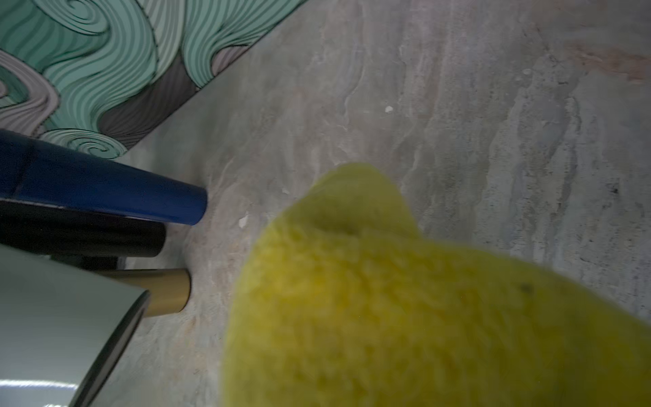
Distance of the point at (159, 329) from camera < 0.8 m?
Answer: Yep
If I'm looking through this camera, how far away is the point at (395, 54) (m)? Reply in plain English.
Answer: Close to 0.276 m.
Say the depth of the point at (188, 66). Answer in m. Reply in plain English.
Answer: I'd say 0.504 m.
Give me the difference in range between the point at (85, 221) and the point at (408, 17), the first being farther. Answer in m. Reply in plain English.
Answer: Close to 0.078 m.
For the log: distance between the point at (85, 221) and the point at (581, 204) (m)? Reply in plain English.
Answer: Approximately 0.601 m.
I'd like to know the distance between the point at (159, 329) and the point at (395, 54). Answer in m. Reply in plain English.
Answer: Approximately 0.530 m.
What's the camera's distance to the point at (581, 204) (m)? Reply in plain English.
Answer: Close to 0.170 m.
